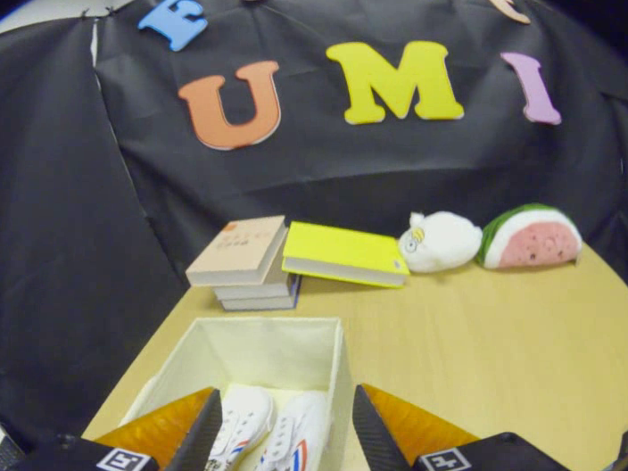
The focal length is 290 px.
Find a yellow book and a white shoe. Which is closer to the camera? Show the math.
Yellow book: at (331, 252), depth ~ 59.7 cm
White shoe: at (295, 447), depth ~ 29.8 cm
Comparison: 29.8 < 59.7
Closer to the camera: white shoe
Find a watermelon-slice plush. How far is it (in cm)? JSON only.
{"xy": [533, 237], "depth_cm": 46.3}
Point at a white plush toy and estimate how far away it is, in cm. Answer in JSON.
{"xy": [438, 243], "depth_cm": 55.2}
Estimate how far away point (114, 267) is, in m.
0.849
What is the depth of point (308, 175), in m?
0.821
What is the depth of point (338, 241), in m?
0.648
